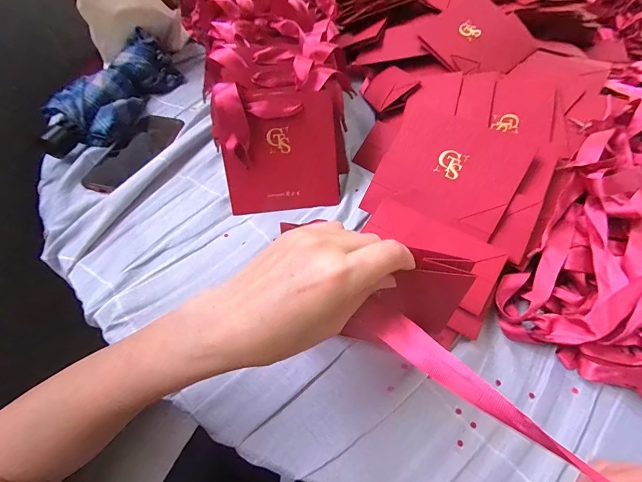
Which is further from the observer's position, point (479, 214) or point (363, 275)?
point (479, 214)

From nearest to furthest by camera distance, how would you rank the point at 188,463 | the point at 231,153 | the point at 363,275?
the point at 363,275, the point at 231,153, the point at 188,463

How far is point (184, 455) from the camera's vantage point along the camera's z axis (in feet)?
1.447

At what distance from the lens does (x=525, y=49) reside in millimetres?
486

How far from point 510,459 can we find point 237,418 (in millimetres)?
235

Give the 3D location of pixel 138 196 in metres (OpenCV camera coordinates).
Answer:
(-0.244, -0.060, 0.428)

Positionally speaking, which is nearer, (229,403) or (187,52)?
(229,403)

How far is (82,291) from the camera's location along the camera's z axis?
361mm

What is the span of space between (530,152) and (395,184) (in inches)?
5.53

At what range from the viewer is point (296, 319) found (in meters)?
0.166

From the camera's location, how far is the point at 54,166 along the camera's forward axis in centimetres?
45.7

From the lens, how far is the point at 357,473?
261 mm

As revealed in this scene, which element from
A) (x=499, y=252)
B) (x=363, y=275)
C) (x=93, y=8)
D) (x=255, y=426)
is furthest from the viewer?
(x=93, y=8)

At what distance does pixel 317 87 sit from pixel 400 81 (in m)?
0.191

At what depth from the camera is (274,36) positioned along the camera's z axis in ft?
1.447

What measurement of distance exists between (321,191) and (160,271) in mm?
217

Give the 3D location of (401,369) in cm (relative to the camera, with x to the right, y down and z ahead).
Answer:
(7.7, 12.3, 30.6)

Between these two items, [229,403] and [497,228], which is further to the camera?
[497,228]

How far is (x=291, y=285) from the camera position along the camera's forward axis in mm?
166

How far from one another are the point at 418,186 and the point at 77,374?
33.9cm

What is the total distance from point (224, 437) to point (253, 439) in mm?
27

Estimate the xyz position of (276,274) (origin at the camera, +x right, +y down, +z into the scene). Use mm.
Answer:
(-24, 18, 173)

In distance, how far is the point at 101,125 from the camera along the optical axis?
0.481m
